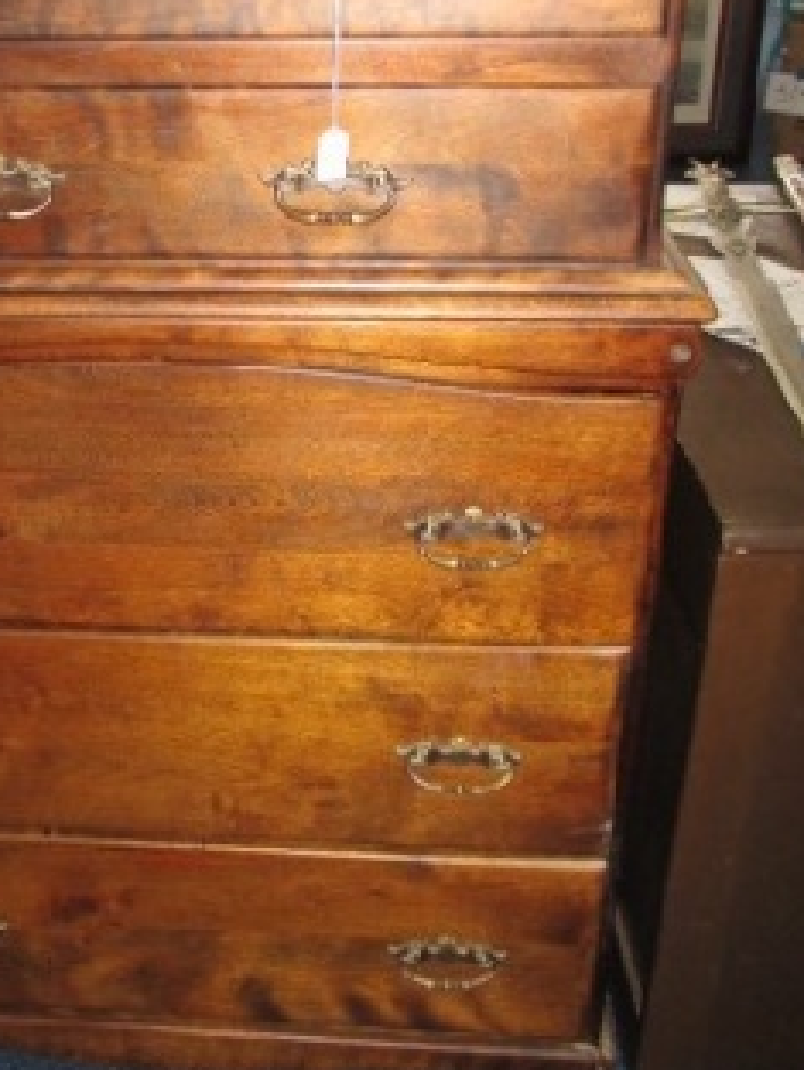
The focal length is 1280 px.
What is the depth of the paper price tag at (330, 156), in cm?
106.4
